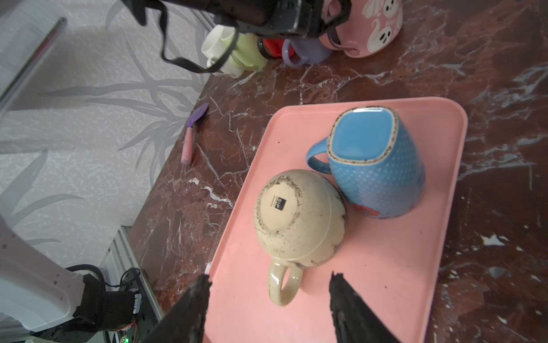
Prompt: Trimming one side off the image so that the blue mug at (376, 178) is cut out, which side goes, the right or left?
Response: right

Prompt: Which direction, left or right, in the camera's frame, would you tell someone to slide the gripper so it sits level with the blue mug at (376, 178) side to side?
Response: right

